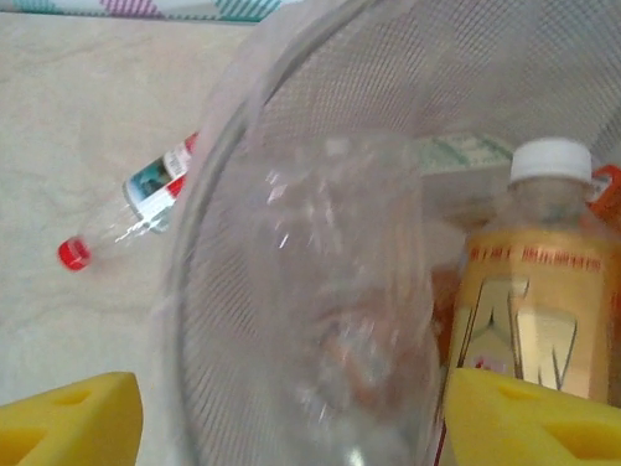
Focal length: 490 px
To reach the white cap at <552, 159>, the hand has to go right.
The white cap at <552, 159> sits 19cm from the camera.
